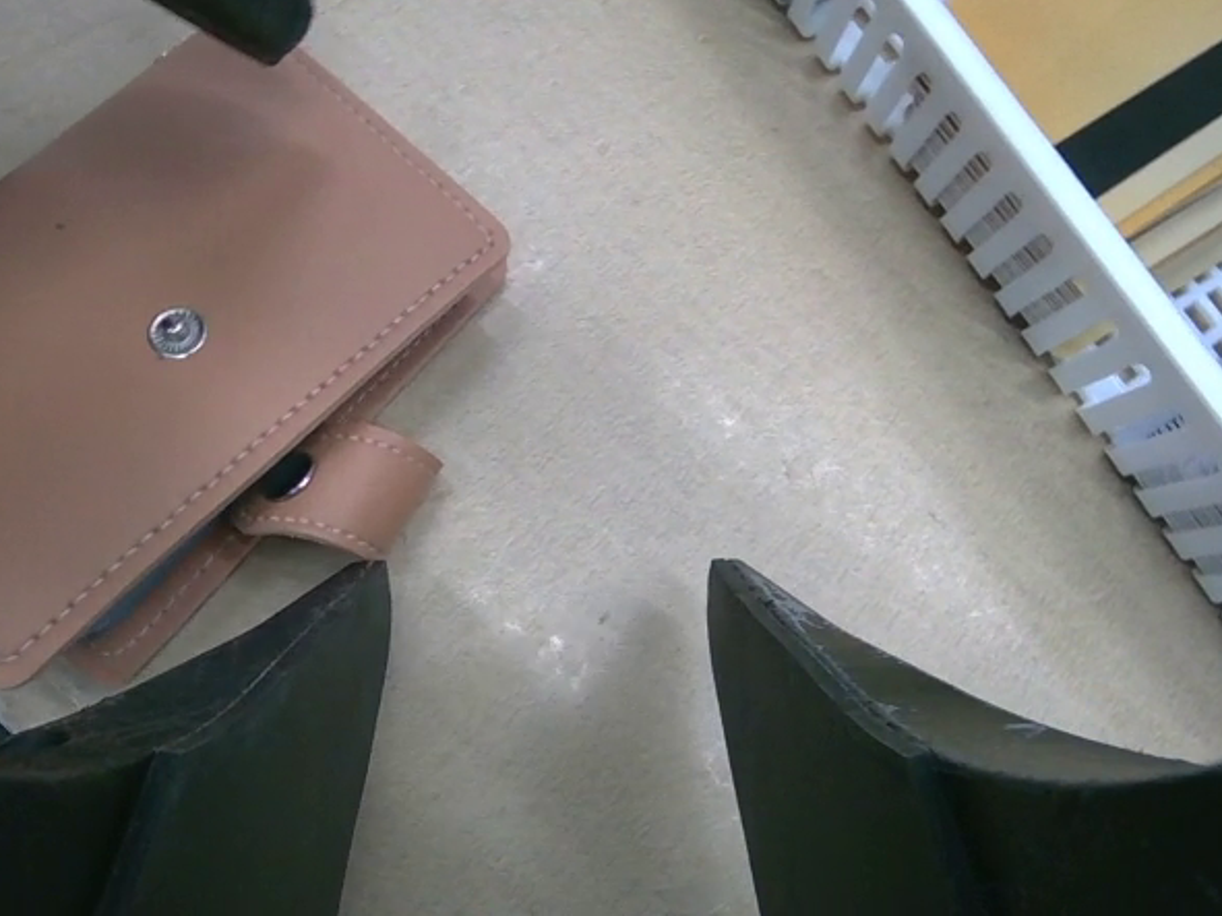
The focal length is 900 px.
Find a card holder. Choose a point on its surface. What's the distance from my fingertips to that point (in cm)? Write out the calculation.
Where the fingertips would meet: at (544, 591), depth ≈ 14.8 cm
Card holder: at (154, 327), depth ≈ 13.9 cm
Ahead = object depth - fingertip depth = 13.9 - 14.8 = -0.9 cm
Right of the fingertips ≈ -6.1 cm
Down from the fingertips ≈ -4.2 cm
Straight-line distance = sqrt(ahead^2 + right^2 + down^2) = sqrt((-0.9)^2 + (-6.1)^2 + (-4.2)^2) = 7.5 cm
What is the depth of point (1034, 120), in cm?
16.6
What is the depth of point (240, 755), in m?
0.078
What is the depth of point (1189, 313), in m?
0.196
